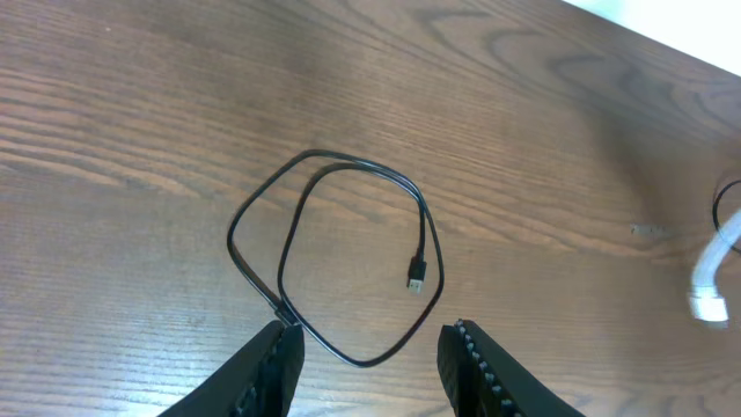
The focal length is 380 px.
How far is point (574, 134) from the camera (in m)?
0.506
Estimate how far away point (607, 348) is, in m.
0.486
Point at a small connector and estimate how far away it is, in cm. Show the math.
Position in the image: (418, 265)
Endpoints: (413, 292), (419, 254)
Size in pixels = sqrt((419 - 413)**2 + (292 - 254)**2) = 38 px
Real size ~ 4.0 cm
Distance = focal length * real size / size in pixels = 380 * 4.0 / 38 = 40.0 cm
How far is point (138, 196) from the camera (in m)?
0.322
